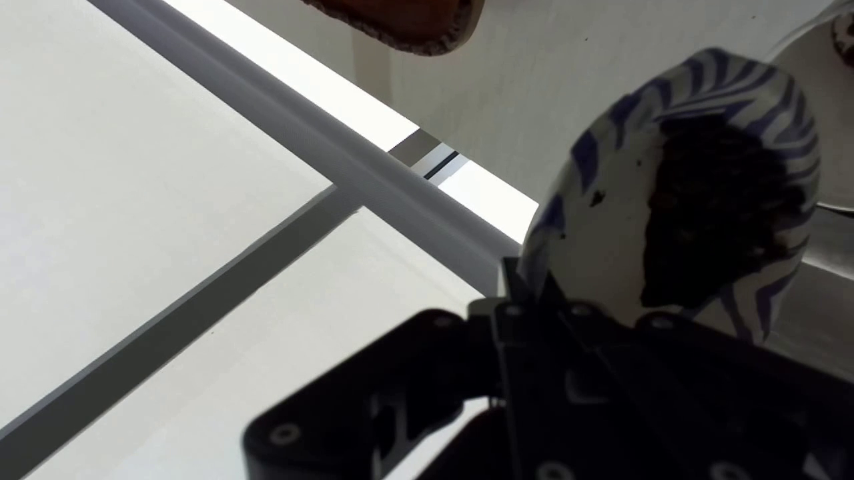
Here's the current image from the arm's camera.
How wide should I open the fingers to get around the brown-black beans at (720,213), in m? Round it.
Roughly 0.05 m.

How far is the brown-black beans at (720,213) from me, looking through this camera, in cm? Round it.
It's about 18 cm away.

